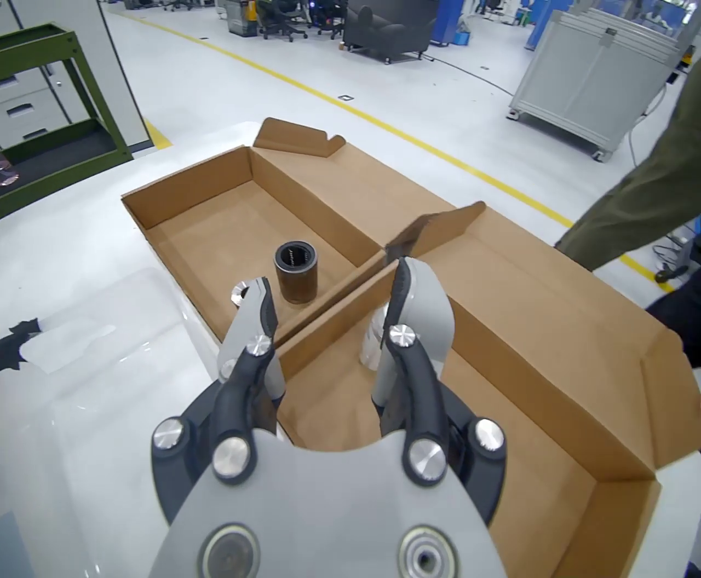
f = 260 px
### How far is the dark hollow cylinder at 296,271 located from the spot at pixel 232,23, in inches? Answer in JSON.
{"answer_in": 188.5}

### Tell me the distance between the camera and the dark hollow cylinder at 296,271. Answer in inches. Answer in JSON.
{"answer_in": 11.8}

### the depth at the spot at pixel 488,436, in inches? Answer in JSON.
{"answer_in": 2.7}

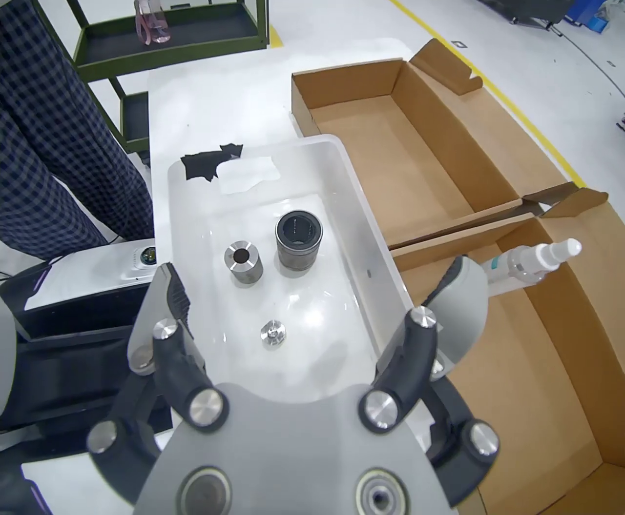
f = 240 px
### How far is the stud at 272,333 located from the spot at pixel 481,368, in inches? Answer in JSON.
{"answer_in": 9.9}

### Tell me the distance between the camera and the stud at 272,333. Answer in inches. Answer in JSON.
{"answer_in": 9.7}

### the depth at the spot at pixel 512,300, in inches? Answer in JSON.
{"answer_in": 11.6}

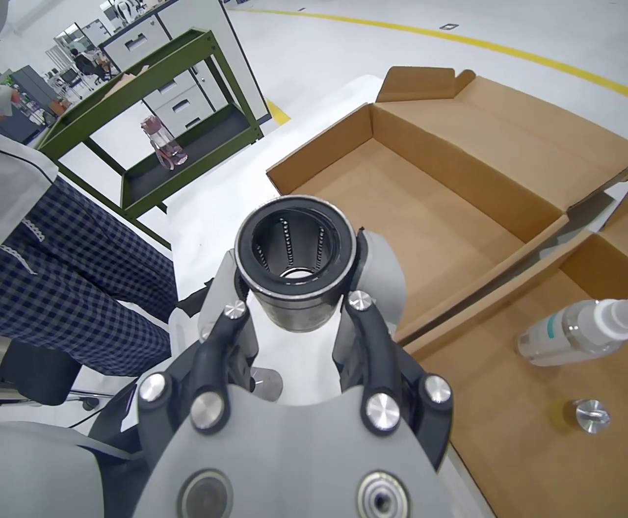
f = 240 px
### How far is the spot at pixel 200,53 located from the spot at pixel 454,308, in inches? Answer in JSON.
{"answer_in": 36.8}

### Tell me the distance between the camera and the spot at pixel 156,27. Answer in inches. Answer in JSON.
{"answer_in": 48.7}

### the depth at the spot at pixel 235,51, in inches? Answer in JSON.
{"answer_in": 60.6}

